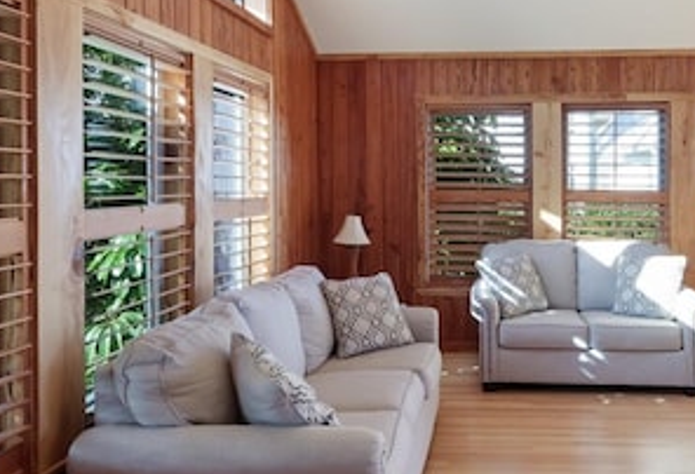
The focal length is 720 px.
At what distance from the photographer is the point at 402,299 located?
5.90 m

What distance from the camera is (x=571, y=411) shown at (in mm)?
4292

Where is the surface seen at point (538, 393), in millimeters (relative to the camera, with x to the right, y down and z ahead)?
(1263, 1003, 4678)

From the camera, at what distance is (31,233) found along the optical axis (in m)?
2.47

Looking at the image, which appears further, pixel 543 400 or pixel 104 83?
pixel 543 400

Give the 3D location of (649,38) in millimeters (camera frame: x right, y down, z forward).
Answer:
(2303, -1506, 5052)

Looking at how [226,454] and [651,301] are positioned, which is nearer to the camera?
[226,454]

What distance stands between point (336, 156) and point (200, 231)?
2.39 m

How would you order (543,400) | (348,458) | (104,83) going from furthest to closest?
(543,400)
(104,83)
(348,458)

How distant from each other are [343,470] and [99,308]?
1268 millimetres

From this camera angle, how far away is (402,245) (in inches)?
232

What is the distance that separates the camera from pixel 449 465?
3612 mm

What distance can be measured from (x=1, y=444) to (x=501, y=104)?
4.24 metres

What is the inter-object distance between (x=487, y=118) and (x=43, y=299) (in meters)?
3.97

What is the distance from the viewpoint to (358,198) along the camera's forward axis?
19.5 ft

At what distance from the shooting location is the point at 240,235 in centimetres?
442

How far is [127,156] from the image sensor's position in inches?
121

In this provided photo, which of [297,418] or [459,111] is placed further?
[459,111]

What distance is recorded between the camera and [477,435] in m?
4.00

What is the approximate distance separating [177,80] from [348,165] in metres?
2.56

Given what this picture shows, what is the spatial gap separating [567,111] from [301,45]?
2.16m

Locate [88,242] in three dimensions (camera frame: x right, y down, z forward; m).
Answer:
(-0.94, 0.00, 2.89)

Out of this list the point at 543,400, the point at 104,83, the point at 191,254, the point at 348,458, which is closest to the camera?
the point at 348,458
